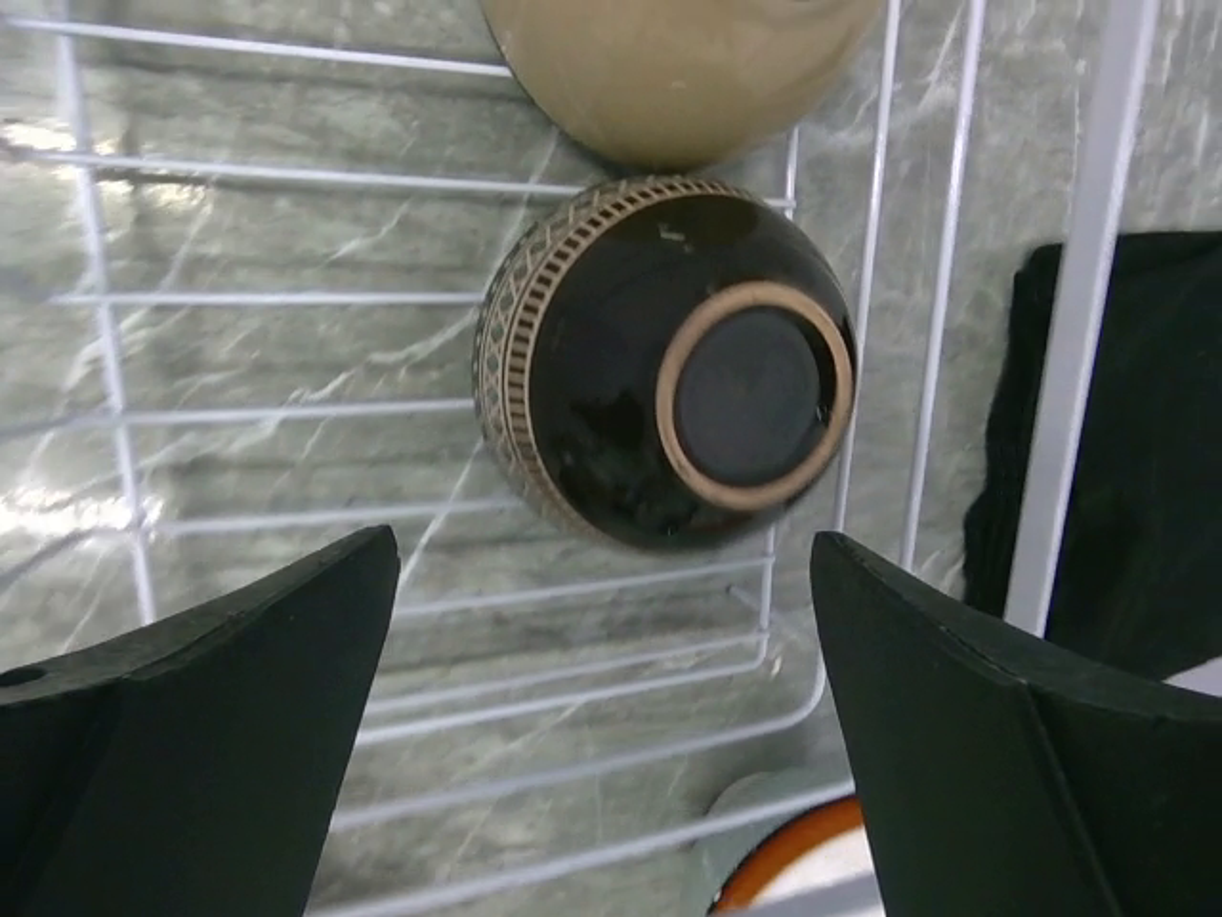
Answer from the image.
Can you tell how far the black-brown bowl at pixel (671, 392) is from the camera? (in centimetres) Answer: 16.9 cm
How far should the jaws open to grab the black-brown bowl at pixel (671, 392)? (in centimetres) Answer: 9.8 cm
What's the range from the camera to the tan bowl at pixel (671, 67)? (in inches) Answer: 6.9 in
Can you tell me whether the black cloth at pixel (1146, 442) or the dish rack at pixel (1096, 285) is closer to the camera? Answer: The dish rack
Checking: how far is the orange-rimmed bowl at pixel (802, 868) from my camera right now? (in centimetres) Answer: 23.8 cm
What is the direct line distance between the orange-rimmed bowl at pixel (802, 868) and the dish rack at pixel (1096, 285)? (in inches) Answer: 7.5 in
